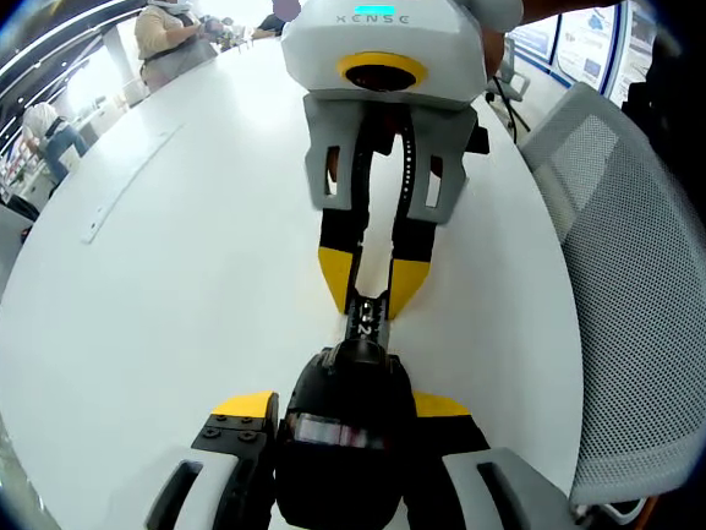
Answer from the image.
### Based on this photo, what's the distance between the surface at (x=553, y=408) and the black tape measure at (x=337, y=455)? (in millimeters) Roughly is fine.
177 mm

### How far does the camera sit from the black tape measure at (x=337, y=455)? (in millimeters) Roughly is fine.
62 mm

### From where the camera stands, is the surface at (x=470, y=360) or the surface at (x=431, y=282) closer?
The surface at (x=470, y=360)

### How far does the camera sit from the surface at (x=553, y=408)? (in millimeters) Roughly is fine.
129 mm

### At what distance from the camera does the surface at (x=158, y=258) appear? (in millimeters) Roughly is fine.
207 mm

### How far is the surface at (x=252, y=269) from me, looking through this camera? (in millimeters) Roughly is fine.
196 mm

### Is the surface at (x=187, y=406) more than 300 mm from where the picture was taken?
No

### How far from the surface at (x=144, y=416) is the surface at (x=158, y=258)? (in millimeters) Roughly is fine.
150 mm

